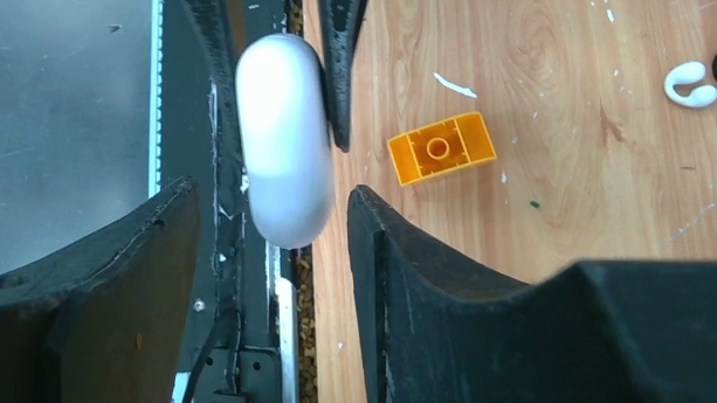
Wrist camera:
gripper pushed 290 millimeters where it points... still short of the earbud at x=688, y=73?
nope
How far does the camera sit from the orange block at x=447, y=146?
309 millimeters
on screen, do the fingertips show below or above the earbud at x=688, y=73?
below
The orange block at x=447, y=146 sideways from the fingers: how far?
101 millimeters right
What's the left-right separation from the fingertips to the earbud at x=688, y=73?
240 millimeters right
